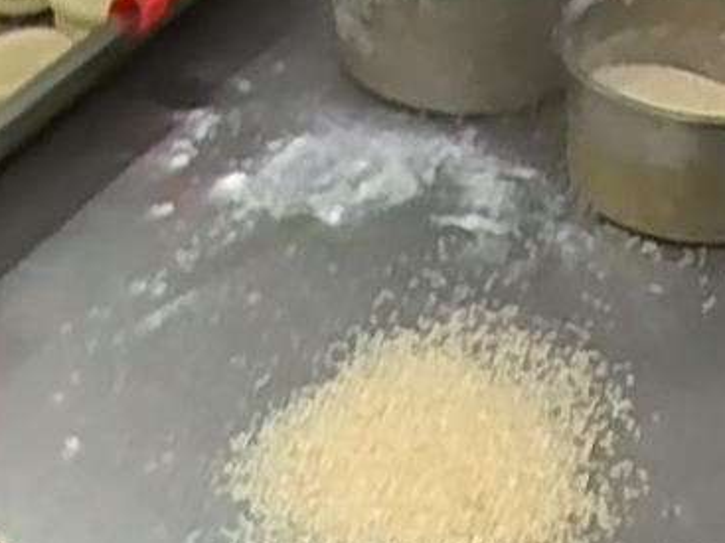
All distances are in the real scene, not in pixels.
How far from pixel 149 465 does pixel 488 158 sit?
245 mm

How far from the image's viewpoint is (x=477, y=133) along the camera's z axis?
0.739 m

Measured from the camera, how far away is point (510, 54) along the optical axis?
73.0 centimetres

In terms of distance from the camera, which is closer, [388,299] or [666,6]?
[388,299]

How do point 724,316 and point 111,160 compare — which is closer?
point 724,316

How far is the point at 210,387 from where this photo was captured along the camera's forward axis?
59.9 centimetres

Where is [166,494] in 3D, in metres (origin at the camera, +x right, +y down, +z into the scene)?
(-0.072, 0.082, 0.555)

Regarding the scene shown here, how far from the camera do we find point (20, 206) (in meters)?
0.693

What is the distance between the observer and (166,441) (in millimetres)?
575

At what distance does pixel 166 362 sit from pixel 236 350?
28 millimetres

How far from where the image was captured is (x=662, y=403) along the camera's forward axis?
1.943ft

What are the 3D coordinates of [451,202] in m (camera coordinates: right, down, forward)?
(0.042, -0.033, 0.692)

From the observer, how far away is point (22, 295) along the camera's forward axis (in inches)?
25.47

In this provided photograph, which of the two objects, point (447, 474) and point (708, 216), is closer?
point (447, 474)

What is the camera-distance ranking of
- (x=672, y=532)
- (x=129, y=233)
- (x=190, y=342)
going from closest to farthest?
(x=672, y=532) → (x=190, y=342) → (x=129, y=233)

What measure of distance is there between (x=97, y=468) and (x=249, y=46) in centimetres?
30.7

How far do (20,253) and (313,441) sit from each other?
7.09 inches

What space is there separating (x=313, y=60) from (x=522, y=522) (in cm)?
33.1

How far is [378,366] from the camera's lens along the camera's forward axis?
60.7 centimetres

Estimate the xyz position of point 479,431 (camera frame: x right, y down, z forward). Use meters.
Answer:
(0.045, 0.062, 0.573)

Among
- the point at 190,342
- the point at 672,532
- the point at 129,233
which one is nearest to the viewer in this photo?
the point at 672,532

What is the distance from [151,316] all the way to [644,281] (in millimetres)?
217

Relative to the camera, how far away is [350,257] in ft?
2.173
